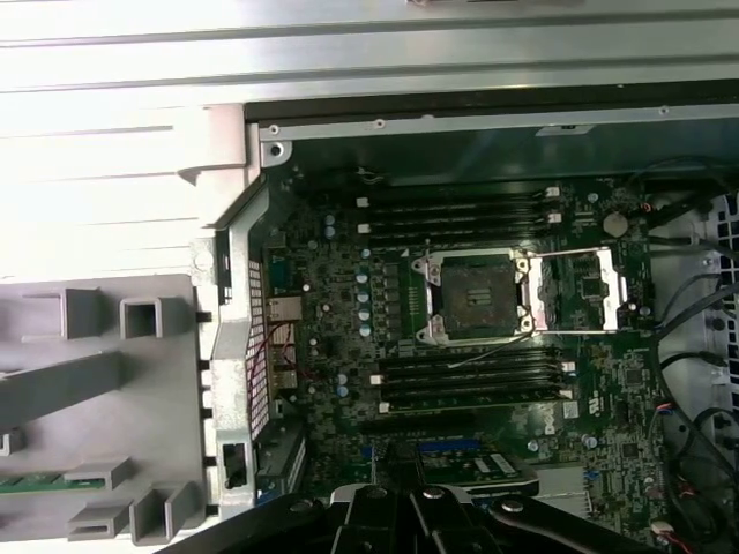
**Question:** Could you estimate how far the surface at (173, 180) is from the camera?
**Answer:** 0.382m

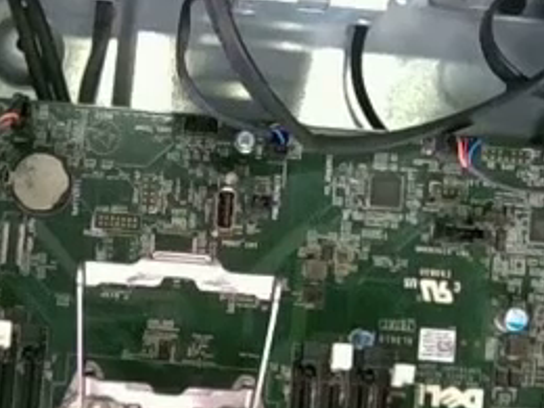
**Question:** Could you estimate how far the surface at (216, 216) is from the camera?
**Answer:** 0.298m

